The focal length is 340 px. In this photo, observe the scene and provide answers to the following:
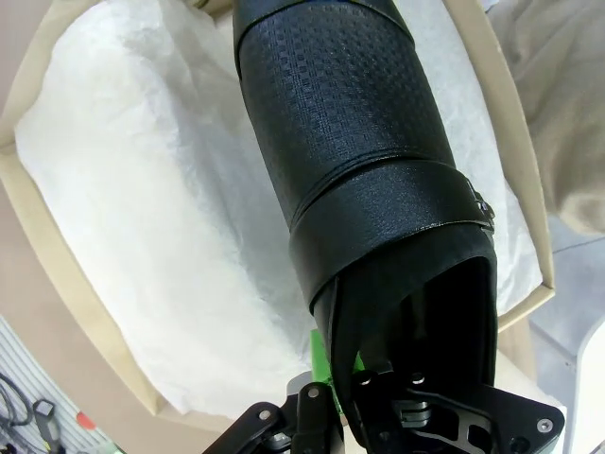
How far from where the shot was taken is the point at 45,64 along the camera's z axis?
181 mm

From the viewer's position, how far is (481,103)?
0.200m

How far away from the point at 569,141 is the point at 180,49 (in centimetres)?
42.2

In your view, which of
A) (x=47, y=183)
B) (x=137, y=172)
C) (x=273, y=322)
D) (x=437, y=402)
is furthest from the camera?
(x=47, y=183)

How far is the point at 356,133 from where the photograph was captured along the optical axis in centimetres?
10.0

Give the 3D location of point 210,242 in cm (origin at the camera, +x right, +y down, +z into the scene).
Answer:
(-5.4, 0.6, 19.2)

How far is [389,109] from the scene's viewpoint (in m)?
0.101

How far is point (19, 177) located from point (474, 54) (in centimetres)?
40.9

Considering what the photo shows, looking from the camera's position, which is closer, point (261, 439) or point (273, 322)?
point (261, 439)

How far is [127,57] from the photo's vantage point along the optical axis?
6.11 inches

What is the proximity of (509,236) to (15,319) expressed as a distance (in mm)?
562

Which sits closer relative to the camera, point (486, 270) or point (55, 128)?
point (486, 270)

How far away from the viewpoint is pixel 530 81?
346 millimetres

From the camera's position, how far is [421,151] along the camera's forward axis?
10.2 centimetres

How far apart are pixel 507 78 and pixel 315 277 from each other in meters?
0.187

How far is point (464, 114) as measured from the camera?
201 millimetres

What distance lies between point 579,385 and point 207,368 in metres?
0.624

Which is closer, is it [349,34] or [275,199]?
[349,34]

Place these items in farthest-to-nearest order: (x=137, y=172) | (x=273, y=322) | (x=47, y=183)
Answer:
(x=47, y=183) → (x=273, y=322) → (x=137, y=172)

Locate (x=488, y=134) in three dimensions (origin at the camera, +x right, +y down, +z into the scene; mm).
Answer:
(126, -67, 204)

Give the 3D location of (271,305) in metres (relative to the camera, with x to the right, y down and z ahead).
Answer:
(-0.019, 0.044, 0.205)

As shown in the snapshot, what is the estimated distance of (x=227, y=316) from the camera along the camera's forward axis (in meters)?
0.212

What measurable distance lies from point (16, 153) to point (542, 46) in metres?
0.613
